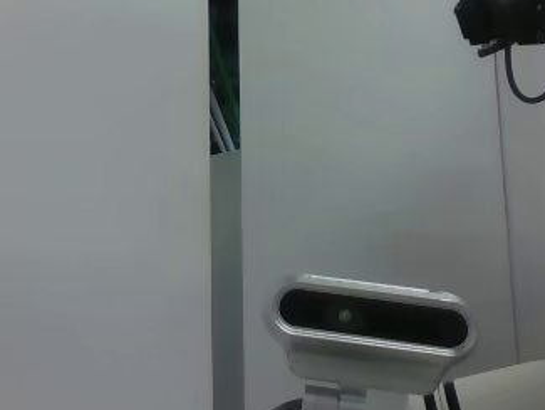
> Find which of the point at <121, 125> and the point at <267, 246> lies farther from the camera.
the point at <267, 246>
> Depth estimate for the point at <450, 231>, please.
155.7 centimeters
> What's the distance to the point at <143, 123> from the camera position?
101.7 centimeters
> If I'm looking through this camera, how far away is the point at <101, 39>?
103.1 centimeters
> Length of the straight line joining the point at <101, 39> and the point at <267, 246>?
57.7 centimeters
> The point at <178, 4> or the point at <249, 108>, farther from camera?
the point at <249, 108>
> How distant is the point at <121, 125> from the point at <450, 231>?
69.2 centimeters
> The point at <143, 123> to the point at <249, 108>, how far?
56.5 centimeters
